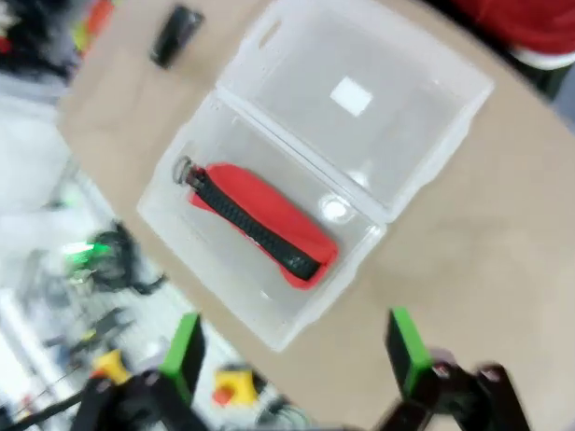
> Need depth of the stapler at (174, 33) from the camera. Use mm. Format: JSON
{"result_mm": 495}
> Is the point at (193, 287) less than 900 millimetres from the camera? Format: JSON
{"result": true}
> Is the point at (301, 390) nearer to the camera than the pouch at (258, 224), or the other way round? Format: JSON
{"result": "pouch at (258, 224)"}
